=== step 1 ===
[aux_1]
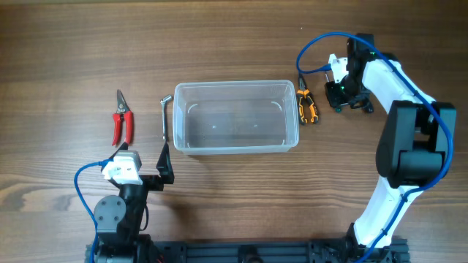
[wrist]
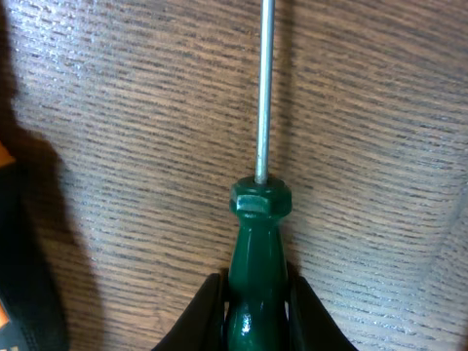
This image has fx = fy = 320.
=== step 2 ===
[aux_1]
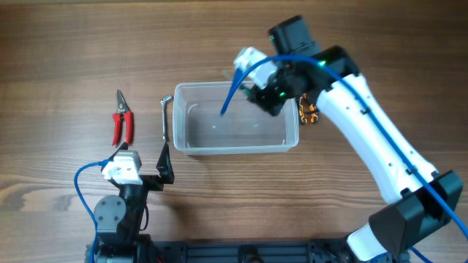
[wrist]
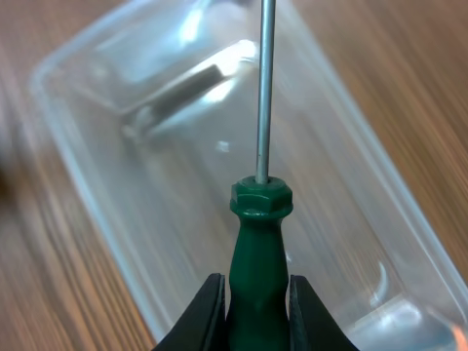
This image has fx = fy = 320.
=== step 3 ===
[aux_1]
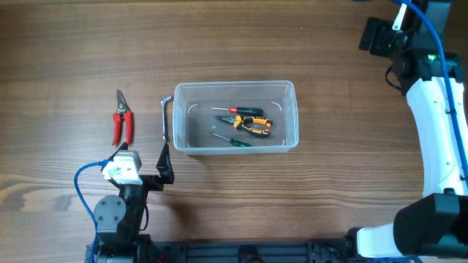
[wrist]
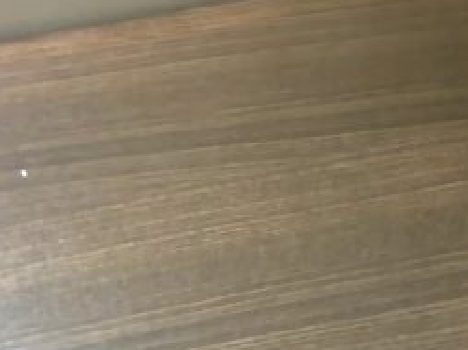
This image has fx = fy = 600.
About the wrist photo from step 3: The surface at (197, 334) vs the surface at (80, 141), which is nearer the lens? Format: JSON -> {"value": "surface at (197, 334)"}
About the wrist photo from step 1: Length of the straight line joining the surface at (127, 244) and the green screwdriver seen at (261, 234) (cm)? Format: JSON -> {"value_cm": 4.3}
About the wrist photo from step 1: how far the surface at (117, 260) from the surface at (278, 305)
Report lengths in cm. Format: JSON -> {"value_cm": 5.1}
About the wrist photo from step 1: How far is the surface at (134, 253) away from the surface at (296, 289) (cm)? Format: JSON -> {"value_cm": 5.0}
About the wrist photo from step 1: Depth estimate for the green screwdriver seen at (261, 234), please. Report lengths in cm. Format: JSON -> {"value_cm": 7.8}
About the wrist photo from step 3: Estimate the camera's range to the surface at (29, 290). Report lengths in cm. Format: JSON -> {"value_cm": 37.3}
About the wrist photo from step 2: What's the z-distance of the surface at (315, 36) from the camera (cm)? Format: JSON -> {"value_cm": 30.8}
